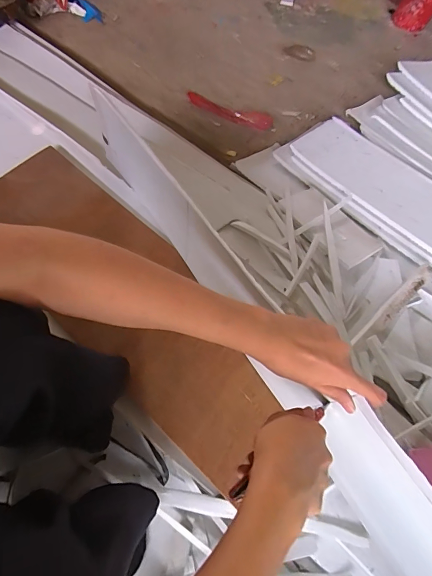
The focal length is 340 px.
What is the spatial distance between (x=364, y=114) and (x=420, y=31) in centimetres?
54.8

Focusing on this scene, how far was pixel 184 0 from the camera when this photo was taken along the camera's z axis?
1.048 metres

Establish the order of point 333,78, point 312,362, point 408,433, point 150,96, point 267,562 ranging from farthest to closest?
point 333,78 > point 150,96 > point 408,433 > point 312,362 > point 267,562

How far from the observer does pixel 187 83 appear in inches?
36.20

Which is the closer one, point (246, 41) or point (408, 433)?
point (408, 433)

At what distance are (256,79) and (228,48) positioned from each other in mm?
157

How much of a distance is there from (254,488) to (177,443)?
0.258m

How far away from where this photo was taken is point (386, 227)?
0.776m

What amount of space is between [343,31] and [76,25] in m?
0.888

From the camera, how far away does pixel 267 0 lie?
1155 millimetres

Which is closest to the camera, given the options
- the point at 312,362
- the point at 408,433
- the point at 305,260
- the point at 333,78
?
the point at 312,362

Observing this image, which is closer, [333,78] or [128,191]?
[128,191]

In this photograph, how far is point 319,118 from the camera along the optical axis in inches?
37.53

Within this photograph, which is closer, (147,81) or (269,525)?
(269,525)

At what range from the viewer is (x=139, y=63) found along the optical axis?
0.929 metres

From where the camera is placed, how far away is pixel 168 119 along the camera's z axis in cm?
86.2

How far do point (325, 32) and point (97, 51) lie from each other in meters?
0.759

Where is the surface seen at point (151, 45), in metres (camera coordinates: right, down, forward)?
(-0.202, -0.755, 0.950)

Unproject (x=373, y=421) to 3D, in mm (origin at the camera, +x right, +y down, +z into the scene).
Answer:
(144, 121, 375)

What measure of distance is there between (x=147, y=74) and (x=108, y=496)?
1.001 m

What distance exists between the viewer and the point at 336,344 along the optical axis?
35.4cm

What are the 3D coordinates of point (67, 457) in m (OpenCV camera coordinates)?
(-0.216, 0.235, 0.504)

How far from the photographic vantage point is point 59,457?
1.645ft
